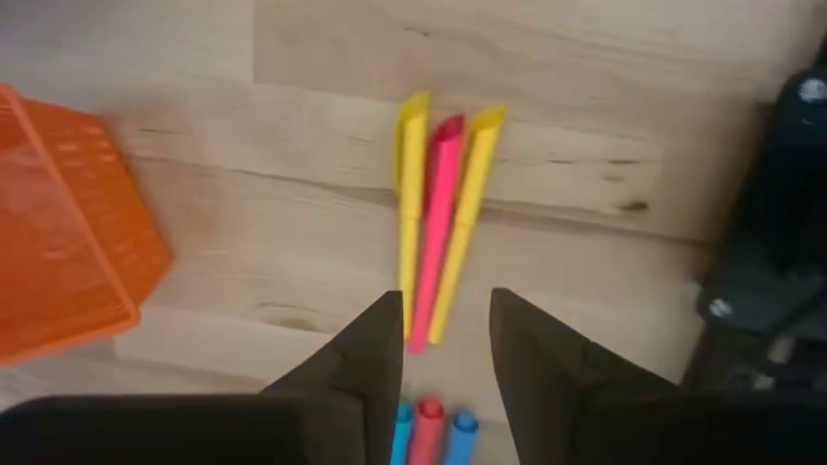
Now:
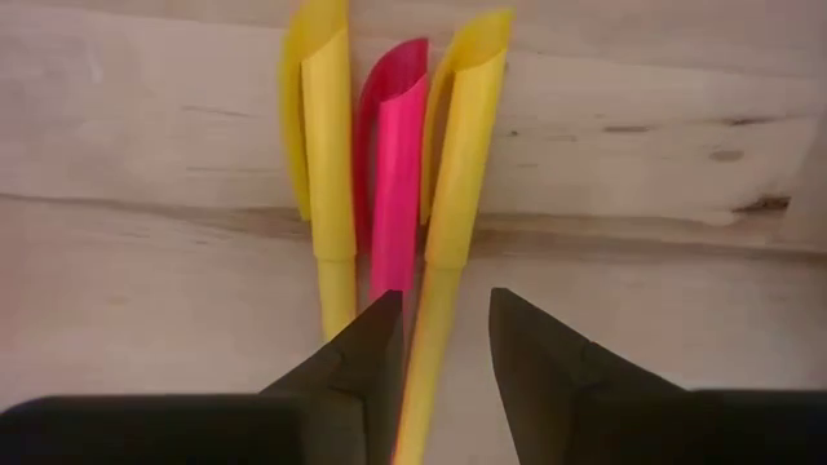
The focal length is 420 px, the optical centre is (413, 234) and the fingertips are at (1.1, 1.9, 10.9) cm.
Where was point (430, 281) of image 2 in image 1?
[456, 230]
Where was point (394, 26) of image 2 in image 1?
[450, 104]
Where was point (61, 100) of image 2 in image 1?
[285, 129]
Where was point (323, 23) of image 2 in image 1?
[417, 107]
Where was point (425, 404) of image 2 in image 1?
[447, 304]
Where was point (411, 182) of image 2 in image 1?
[451, 181]
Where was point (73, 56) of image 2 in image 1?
[295, 110]
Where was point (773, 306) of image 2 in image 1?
[639, 263]
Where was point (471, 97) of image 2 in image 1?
[483, 143]
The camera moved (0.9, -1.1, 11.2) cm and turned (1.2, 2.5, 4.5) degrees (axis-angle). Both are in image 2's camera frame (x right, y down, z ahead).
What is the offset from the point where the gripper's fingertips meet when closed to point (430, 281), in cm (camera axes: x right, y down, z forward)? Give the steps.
In image 1: (456, 230)
Lens distortion: small
Corrected for the turn = (456, 230) rotated by (-1.2, -2.5, -4.5) degrees = (437, 236)
Shift in y = 236 − 281 = -45 px
Pixels from centre = 236 − 234 = 2 px
Depth = (focal length × move down − pixels from centre × move ahead) / shift = (420 × (-1.1) − 2 × 11.2) / (-45) = (-462 − 22.4) / (-45) = -484.4 / (-45) = 10.8 cm
Right of the camera = (x − centre x) × depth / focal length = (430 − 413) × 10.8 / 420 = 0.4 cm
Down from the camera = (y − centre y) × depth / focal length = (281 − 234) × 10.8 / 420 = 1.2 cm
From the fingertips = (right, down, depth) − fingertips = (0.4, 1.2, 10.8) − (1.1, 1.9, 10.9) = (-0.7, -0.7, -0.1) cm
Between the fingers? yes
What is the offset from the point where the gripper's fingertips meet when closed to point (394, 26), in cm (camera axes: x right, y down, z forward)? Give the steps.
In image 1: (450, 104)
Lens distortion: small
Corrected for the turn = (450, 104) rotated by (-1.2, -2.5, -4.5) degrees = (422, 112)
Shift in y = 112 − 26 = 86 px
Pixels from centre = 112 − 234 = -122 px
Depth = (focal length × move down − pixels from centre × move ahead) / shift = (420 × (-1.1) − (-122) × 11.2) / 86 = (-462 − (-1366.4)) / 86 = 904.4 / 86 = 10.5 cm
Right of the camera = (x − centre x) × depth / focal length = (394 − 413) × 10.5 / 420 = -0.5 cm
Down from the camera = (y − centre y) × depth / focal length = (26 − 234) × 10.5 / 420 = -5.2 cm
From the fingertips = (right, down, depth) − fingertips = (-0.5, -5.2, 10.5) − (1.1, 1.9, 10.9) = (-1.6, -7.1, -0.4) cm
Between the fingers? no
